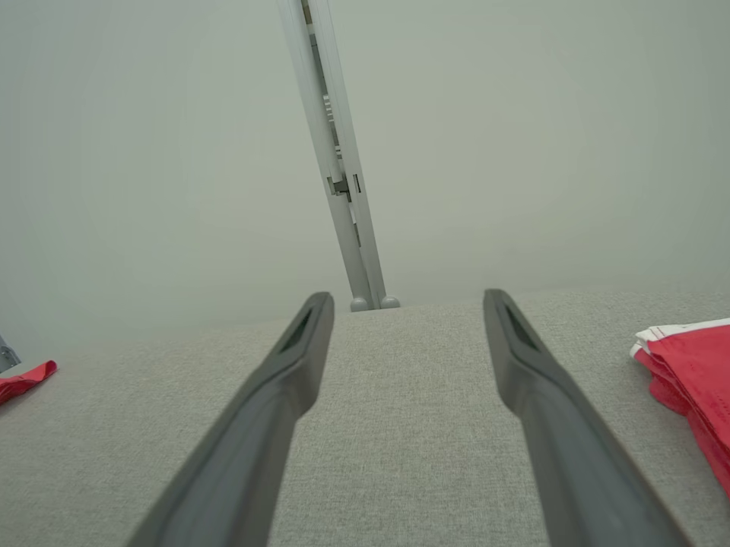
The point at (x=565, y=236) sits 27.0 in from the camera.
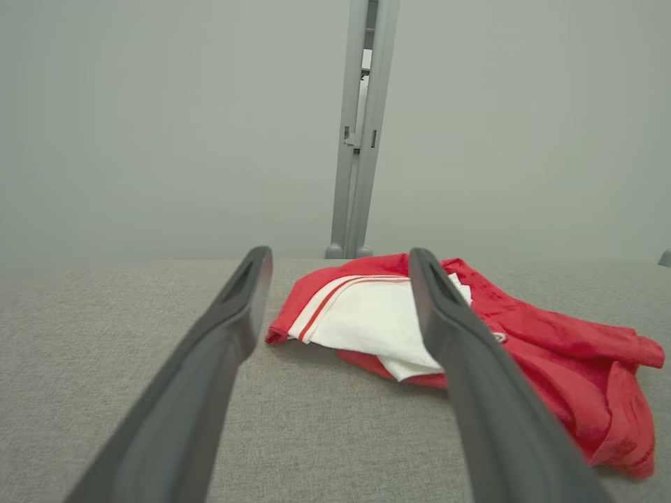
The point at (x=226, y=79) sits 23.5 in from the camera.
